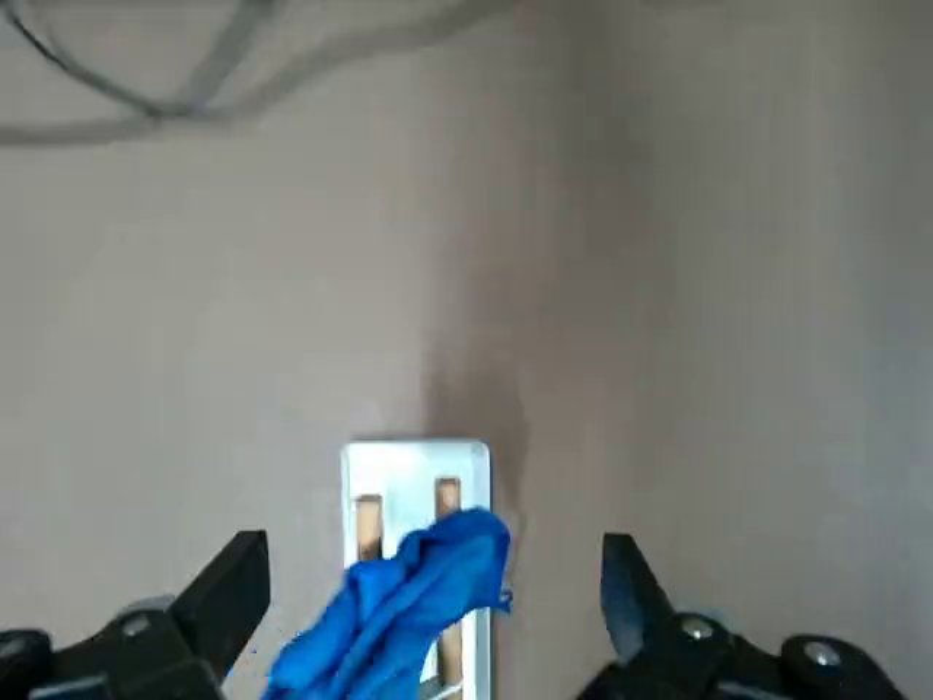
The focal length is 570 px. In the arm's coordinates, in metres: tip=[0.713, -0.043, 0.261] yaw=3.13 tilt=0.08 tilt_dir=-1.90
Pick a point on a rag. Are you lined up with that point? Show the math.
Rag: pixel (408, 605)
Where the gripper would land: (455, 407)
Gap right in the picture ≈ -0.020 m
Gap up in the picture ≈ -0.073 m
Picture right, in the arm's axes = (cos(yaw), sin(yaw)) = (cos(3.13), sin(3.13)) = (-1.000, 0.012)
Picture up, in the arm's axes = (-sin(yaw), cos(yaw)) = (-0.012, -1.000)
Move = gap right · picture right + gap up · picture up = -0.020 · (-1.000, 0.012) + (-0.073) · (-0.012, -1.000) = (0.021, 0.073) m
New position = tip + move = (0.713, -0.043) + (0.021, 0.073) = (0.734, 0.030) m
Distance to move = √(0.021² + 0.073²) = 0.076 m
Lined up (within 0.02 m)? 0.076 ≥ 0.02, so no
